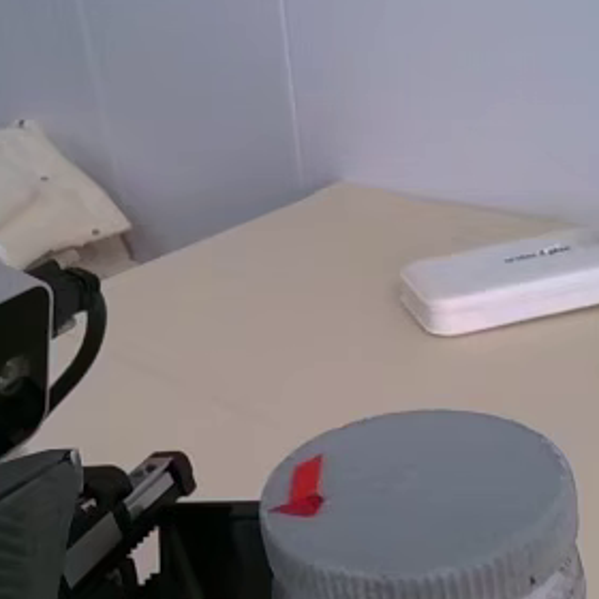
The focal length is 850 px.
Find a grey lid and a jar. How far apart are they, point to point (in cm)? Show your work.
Grey lid: at (446, 518), depth ≈ 12.8 cm
Jar: at (431, 582), depth ≈ 11.9 cm
Gap across the image ≈ 0.9 cm
Depth gap = 12.8 − 11.9 = 0.9 cm
Distance = √(gap across the image² + depth gap²) = √(0.9² + 0.9²) = 1.3 cm
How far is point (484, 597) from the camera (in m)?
0.120
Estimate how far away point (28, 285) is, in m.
0.168
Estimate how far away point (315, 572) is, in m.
0.125
